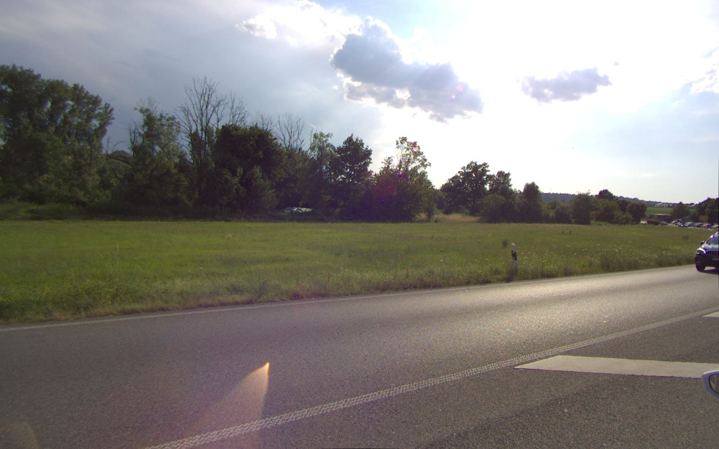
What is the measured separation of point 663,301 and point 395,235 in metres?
17.4

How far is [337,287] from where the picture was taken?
25.6 feet

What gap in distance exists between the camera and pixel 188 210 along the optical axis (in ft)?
128

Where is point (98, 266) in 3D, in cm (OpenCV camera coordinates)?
(-718, 104, 1003)

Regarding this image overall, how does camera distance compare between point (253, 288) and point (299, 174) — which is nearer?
point (253, 288)

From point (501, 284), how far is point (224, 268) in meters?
7.75

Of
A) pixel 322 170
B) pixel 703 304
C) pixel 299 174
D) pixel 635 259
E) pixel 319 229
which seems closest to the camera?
pixel 703 304

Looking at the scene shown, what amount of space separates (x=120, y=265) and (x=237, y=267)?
3252 mm

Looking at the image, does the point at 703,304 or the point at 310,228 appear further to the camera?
the point at 310,228

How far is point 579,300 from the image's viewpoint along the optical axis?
24.6ft

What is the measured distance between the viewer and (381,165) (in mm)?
63566

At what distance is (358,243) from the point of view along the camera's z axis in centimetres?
1875

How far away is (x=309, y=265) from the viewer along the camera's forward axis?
11907 mm

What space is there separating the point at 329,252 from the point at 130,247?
869 centimetres

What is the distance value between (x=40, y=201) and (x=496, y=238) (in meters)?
42.1

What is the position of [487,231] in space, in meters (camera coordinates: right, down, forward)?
(10.01, 0.31, 29.57)

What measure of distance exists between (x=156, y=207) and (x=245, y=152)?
15868 mm

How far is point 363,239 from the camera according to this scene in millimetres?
21888

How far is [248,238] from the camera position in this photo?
20.9 metres

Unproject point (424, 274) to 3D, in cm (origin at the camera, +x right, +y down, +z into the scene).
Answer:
(157, 115, 939)

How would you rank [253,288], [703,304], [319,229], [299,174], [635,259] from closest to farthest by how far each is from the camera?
[253,288], [703,304], [635,259], [319,229], [299,174]

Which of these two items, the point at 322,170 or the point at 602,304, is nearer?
the point at 602,304

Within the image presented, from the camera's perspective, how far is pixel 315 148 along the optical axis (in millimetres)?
56401
